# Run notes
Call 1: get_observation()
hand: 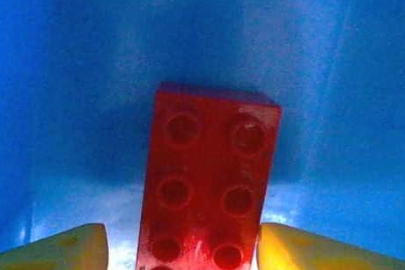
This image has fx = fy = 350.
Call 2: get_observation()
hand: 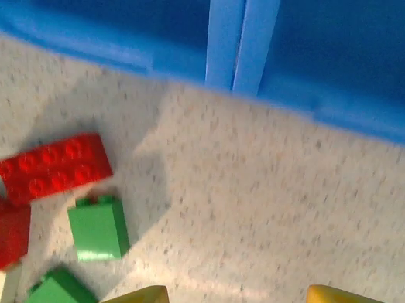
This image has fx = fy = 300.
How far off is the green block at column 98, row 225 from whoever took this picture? 20.1 cm.
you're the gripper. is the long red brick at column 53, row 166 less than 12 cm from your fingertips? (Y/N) N.
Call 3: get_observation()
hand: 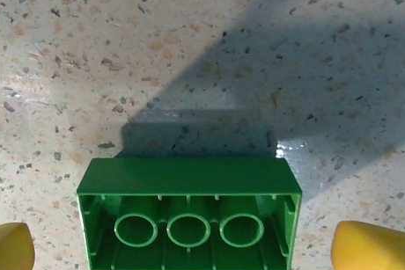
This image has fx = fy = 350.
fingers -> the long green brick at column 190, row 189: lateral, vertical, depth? Right by 0.3 cm; up by 0.8 cm; forward by 1.2 cm.
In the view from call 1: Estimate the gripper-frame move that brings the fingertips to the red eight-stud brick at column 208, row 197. Right by 0.7 cm; up by 1.6 cm; back by 0.2 cm.
